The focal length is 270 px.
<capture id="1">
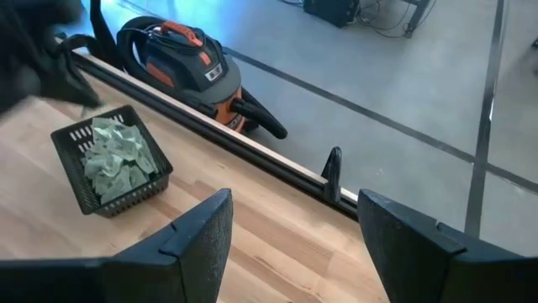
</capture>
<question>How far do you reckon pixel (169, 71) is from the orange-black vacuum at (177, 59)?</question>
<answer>6.5 centimetres</answer>
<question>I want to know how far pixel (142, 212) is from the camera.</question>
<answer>37.6 centimetres</answer>
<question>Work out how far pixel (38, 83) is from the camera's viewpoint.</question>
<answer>24.5 centimetres</answer>
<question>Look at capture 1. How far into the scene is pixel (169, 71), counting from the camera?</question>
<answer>110.1 centimetres</answer>
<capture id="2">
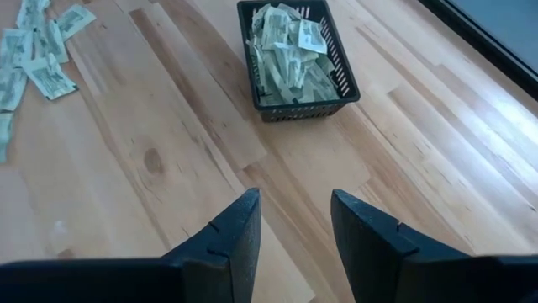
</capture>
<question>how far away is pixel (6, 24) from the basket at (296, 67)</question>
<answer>37.4 centimetres</answer>
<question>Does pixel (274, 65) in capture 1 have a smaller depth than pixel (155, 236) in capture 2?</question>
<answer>no</answer>
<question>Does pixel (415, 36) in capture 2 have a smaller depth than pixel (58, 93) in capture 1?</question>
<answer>no</answer>
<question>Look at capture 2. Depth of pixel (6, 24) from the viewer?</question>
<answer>34.5 centimetres</answer>
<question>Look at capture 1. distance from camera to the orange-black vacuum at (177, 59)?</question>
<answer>107.3 centimetres</answer>
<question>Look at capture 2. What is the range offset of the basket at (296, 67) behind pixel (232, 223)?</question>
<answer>21.5 centimetres</answer>
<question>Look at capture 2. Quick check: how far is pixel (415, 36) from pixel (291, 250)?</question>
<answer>36.2 centimetres</answer>
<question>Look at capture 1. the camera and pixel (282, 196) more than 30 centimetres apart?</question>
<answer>yes</answer>
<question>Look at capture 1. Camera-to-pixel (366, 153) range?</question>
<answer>168.4 centimetres</answer>
